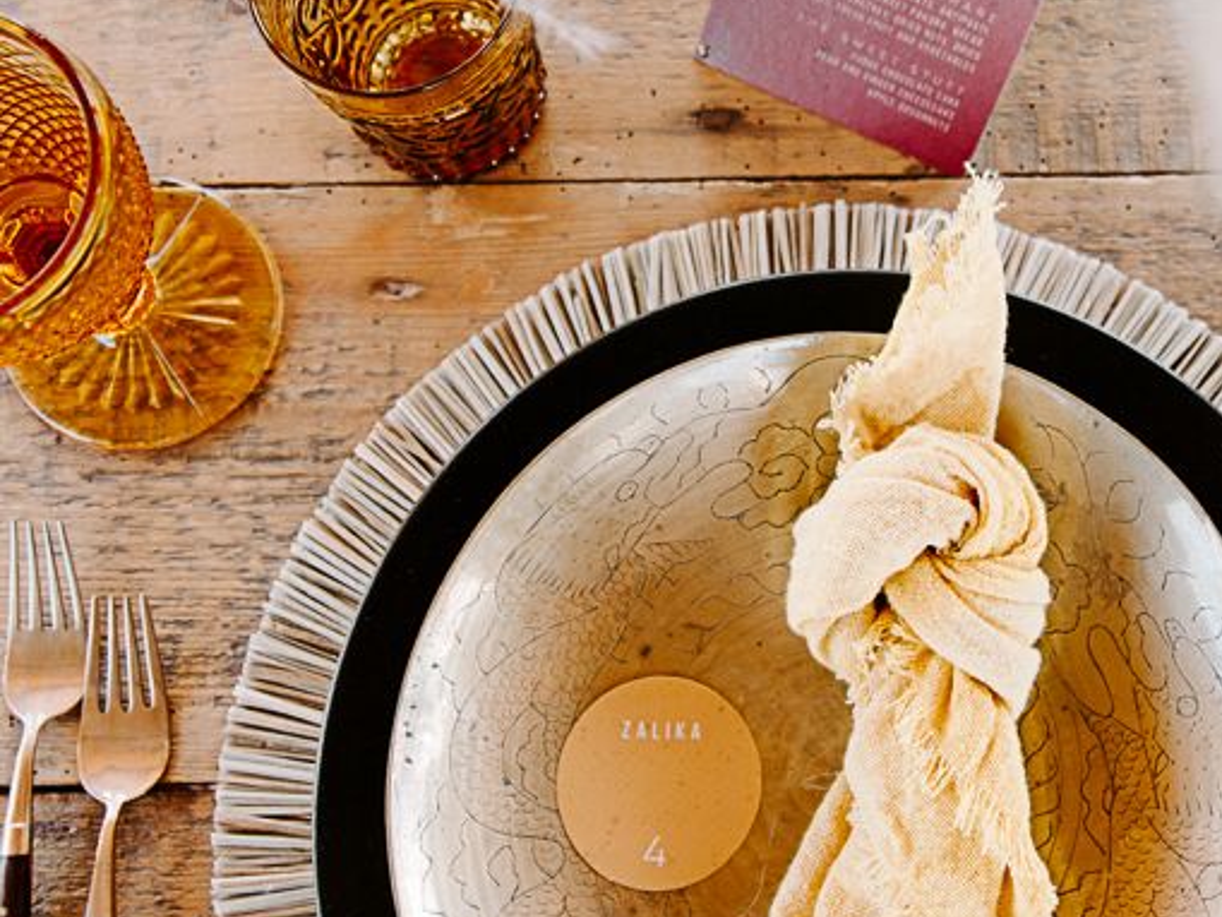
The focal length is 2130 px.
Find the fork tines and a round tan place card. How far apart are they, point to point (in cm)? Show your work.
Fork tines: at (123, 656), depth ≈ 64.5 cm
Round tan place card: at (659, 783), depth ≈ 62.7 cm
Gap across the image ≈ 16.7 cm
Depth gap = 64.5 - 62.7 = 1.8 cm
Distance = sqrt(gap across the image^2 + depth gap^2) = sqrt(16.7^2 + 1.8^2) = 16.8 cm
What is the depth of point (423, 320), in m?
0.67
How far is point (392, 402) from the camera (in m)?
0.67
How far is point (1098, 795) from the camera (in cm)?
62.1
